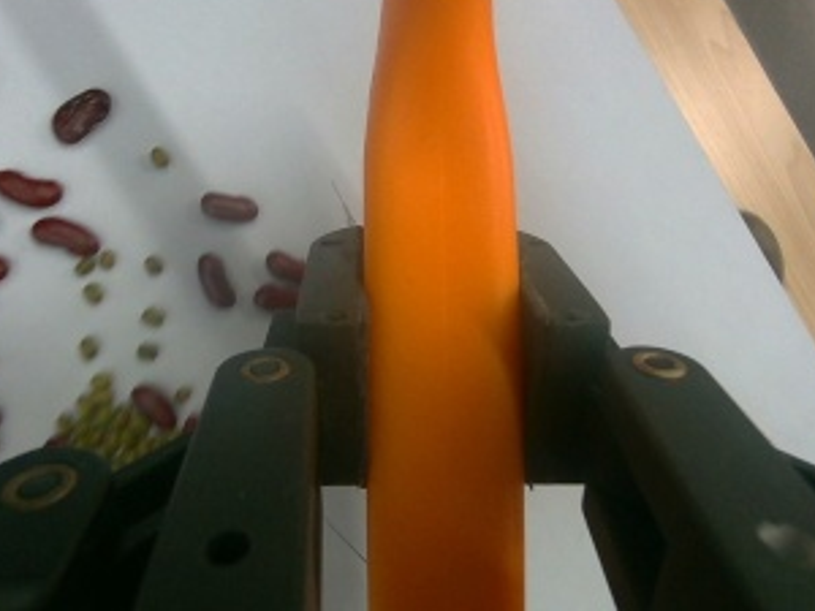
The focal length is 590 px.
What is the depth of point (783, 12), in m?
1.18
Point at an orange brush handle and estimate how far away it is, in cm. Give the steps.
Location: (441, 253)
Edge pixels: (368, 286), (517, 284)
Size in pixels = sqrt((517 - 368)^2 + (286 - 284)^2) = 149 px
True size: about 1.9 cm
Depth = focal length * true size / size in pixels = 590 * 1.9 / 149 = 7.5 cm
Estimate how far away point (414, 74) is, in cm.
7.2
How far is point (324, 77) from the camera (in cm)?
18.9
